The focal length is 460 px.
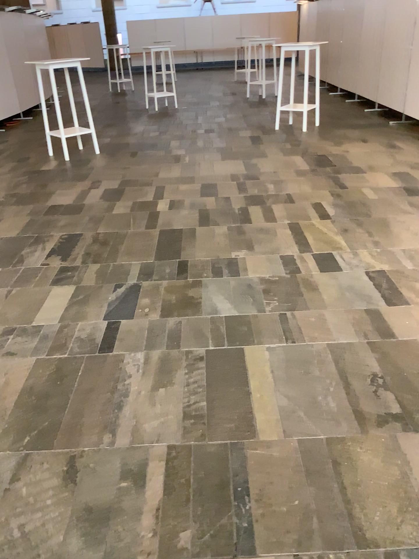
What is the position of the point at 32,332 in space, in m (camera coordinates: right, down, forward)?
(-0.98, 0.33, 2.57)

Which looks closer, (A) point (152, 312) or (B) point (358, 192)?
(A) point (152, 312)

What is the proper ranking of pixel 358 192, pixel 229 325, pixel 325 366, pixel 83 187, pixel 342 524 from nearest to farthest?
pixel 342 524 → pixel 325 366 → pixel 229 325 → pixel 358 192 → pixel 83 187

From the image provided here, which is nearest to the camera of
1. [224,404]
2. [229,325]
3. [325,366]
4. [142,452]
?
[142,452]

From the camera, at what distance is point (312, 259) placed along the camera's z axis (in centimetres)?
319

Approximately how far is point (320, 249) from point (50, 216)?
2464 mm

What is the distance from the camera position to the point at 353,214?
3900mm

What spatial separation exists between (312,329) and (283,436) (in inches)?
30.3

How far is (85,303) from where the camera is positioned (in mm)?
2818

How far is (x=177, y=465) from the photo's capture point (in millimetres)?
1734

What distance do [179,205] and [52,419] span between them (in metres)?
2.67

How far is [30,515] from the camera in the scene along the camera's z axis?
1.58 meters

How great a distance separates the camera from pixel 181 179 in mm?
4988

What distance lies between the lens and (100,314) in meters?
2.70

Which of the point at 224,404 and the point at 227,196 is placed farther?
the point at 227,196

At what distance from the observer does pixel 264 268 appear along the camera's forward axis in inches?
123

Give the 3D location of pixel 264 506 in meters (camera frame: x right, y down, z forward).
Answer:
(0.19, 0.79, 1.57)

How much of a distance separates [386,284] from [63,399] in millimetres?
1967

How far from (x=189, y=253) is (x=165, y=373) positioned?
133 centimetres

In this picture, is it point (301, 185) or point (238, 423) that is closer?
point (238, 423)

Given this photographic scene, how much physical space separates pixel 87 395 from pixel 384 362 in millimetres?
1386

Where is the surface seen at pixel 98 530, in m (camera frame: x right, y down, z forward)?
(-0.36, 0.84, 1.52)

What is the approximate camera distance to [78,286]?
3023 millimetres
